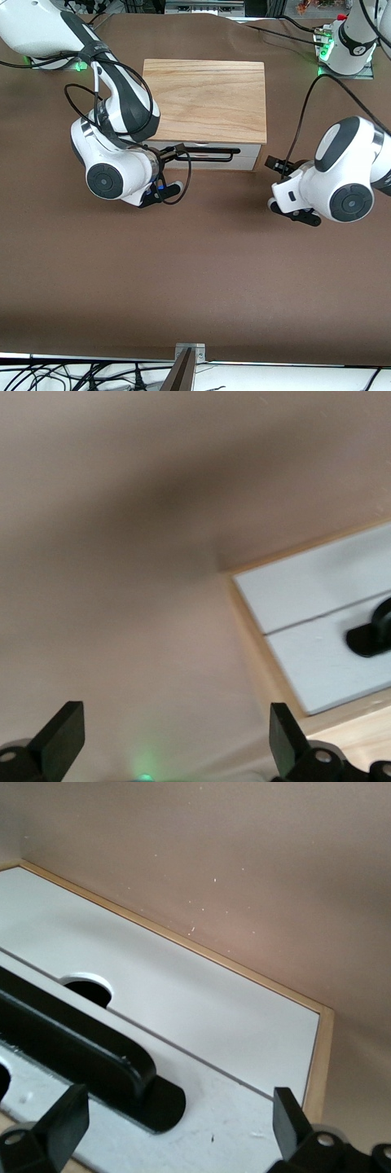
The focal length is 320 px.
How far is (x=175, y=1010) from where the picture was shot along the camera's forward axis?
22.4cm

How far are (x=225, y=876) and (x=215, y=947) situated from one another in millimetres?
65

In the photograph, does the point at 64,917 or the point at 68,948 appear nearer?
the point at 68,948

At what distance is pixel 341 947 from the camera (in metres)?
0.237

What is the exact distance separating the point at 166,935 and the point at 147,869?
0.059 metres

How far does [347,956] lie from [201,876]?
0.131 m

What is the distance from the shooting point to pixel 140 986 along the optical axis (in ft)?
0.766

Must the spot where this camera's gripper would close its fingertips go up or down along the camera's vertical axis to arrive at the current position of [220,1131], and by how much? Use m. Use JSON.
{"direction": "down", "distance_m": 0.022}

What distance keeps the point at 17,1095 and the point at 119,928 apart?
0.162m

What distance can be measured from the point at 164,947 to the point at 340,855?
0.152m

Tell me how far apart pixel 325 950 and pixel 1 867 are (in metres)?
0.309

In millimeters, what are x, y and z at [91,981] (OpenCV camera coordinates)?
(-75, 3, 231)

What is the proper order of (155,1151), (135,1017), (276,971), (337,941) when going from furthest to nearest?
(276,971) → (337,941) → (135,1017) → (155,1151)

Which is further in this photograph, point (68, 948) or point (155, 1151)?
point (68, 948)

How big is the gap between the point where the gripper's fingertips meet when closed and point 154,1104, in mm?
16

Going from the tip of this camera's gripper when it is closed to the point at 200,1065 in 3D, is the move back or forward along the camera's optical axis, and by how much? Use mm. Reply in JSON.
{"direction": "forward", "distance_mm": 30}

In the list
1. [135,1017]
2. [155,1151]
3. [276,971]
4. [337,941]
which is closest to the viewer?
[155,1151]

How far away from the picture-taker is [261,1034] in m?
0.225

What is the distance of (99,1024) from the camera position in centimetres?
15.7

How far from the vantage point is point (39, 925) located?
0.846 ft

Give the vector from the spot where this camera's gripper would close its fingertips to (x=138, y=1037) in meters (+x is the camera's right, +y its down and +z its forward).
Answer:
(-0.030, -0.023, 0.035)

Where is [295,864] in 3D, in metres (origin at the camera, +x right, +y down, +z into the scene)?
(0.071, -0.080, 0.221)

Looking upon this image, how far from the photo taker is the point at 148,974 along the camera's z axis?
0.246m

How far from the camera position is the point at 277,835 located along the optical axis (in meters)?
0.217

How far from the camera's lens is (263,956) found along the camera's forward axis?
0.884 feet

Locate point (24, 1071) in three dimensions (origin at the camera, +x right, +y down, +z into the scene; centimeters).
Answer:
(-9.0, 4.9, 16.7)

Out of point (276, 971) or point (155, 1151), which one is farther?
point (276, 971)
